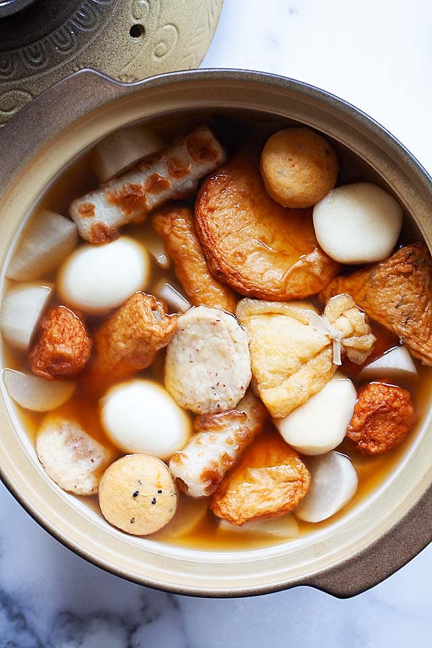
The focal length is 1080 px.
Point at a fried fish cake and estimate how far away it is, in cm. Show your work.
Location: (258, 236)
Opposite edges: (207, 179), (310, 294)
Apparent size = sqrt((310 - 207)**2 + (294 - 179)**2) = 154 px
Physical size ~ 8.7 cm
Depth = focal length * physical size / apparent size = 1080 * 8.7 / 154 = 61.0 cm
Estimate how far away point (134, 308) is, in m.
0.604
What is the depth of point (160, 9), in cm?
58.4
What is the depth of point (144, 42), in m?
0.586
